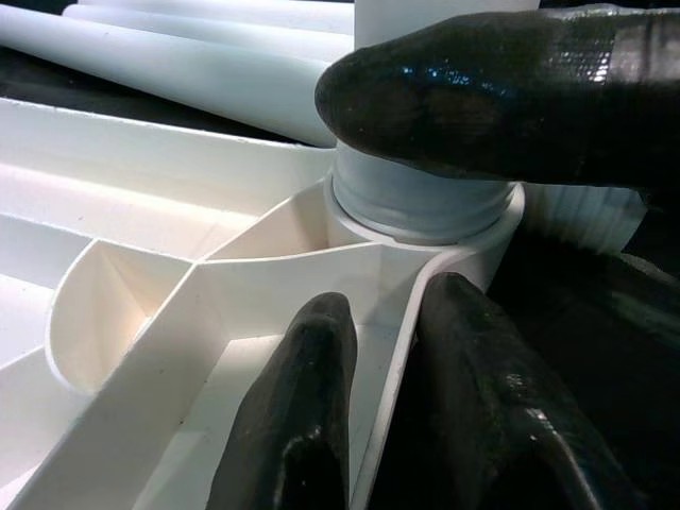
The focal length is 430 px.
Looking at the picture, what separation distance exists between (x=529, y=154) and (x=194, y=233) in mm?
128

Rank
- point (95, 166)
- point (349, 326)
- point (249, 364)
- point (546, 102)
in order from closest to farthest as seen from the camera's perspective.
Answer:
point (546, 102) → point (349, 326) → point (249, 364) → point (95, 166)

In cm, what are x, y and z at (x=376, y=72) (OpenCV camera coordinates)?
(0.5, -3.1, 7.4)

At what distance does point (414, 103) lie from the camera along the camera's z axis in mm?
72

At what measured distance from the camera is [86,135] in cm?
17.1

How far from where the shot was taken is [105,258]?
11.2 centimetres

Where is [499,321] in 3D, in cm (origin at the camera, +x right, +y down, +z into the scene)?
(2.6, 1.1, 7.5)

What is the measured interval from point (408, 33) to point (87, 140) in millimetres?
148

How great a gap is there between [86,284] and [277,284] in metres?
0.05

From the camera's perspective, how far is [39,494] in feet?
0.24

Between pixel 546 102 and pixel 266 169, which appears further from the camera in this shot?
pixel 266 169

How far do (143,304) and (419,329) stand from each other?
79mm

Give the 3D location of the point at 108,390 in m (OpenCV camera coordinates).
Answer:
(-0.046, 0.026, 0.083)

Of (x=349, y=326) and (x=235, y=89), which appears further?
(x=235, y=89)

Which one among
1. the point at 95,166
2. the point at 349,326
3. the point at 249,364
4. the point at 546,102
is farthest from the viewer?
the point at 95,166

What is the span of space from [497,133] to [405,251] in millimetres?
40

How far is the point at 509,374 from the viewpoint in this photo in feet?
0.20

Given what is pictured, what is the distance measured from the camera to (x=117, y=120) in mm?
160

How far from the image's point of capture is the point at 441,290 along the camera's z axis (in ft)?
0.30

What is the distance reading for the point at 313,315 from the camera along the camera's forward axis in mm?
89

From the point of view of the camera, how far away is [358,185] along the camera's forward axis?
10.2cm

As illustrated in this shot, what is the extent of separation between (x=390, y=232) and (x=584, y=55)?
5.4cm
